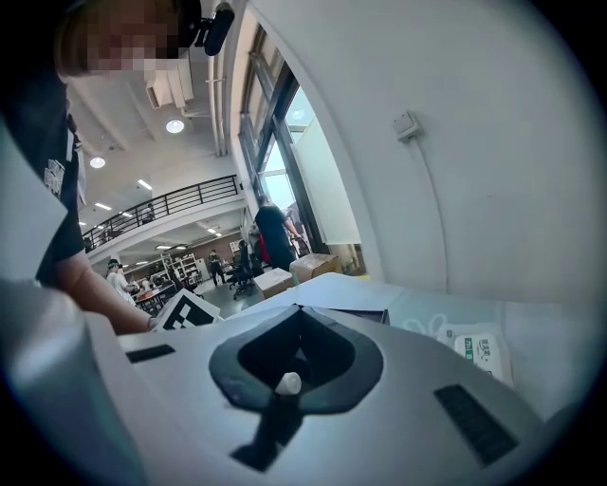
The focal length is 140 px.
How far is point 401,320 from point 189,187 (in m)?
5.71

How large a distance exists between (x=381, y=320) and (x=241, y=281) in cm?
349.6

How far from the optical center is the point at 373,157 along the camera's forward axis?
0.50 metres

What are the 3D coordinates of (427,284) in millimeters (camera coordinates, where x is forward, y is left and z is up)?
(441, -480, -175)

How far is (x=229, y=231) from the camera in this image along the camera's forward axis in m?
5.34

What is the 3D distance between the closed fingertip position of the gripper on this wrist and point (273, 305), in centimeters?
55.3

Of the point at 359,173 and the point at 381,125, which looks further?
the point at 359,173

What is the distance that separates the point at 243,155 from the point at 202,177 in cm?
168.6

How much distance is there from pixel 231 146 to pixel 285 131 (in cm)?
330.7

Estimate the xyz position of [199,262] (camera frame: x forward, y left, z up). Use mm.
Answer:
(4886, 4080, -917)

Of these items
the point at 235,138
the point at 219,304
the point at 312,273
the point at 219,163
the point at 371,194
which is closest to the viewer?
the point at 371,194

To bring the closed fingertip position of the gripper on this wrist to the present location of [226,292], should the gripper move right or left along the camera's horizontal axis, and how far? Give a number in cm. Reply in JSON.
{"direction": "left", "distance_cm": 203.5}

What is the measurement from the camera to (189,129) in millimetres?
3262

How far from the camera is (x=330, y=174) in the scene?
4.002 feet

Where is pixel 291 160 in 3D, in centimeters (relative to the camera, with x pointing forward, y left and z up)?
(156.5, 13.9, 92.3)

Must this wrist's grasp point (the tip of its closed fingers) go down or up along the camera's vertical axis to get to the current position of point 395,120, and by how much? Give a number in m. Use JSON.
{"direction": "up", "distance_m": 0.460}

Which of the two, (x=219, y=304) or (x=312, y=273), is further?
(x=219, y=304)

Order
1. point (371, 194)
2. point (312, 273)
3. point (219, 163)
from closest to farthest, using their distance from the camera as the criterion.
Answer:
point (371, 194) < point (312, 273) < point (219, 163)

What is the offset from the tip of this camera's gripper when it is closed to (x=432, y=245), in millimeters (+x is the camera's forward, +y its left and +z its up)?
(289, -454, 32)

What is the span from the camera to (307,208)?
1.62 m

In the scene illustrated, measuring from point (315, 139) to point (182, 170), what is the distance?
5139 mm

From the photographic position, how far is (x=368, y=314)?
9.82 inches

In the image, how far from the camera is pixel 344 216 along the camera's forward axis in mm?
1267

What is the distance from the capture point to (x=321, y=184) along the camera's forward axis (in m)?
1.40

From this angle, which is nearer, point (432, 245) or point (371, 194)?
point (432, 245)

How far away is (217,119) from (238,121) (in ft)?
2.06

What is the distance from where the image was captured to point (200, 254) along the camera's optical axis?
499.1 cm
